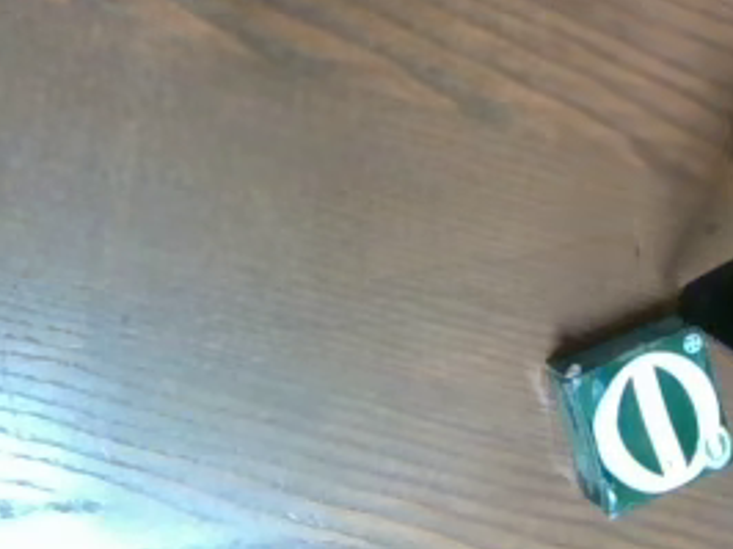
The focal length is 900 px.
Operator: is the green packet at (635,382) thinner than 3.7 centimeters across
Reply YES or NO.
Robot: NO
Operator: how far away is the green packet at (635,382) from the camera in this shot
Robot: 14.2 inches
